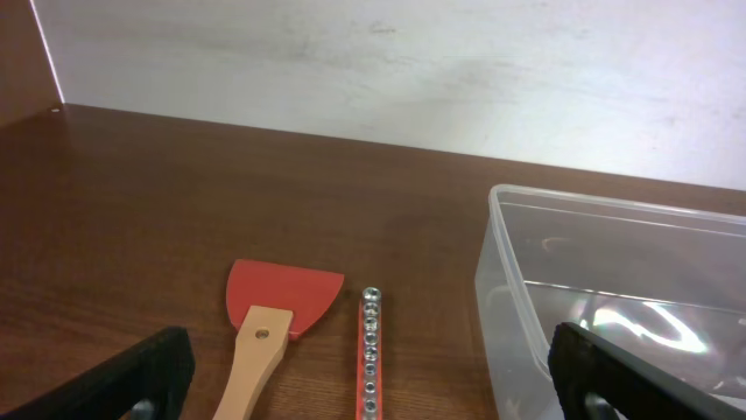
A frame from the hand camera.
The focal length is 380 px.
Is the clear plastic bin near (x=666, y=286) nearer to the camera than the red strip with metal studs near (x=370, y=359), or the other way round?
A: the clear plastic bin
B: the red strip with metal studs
B
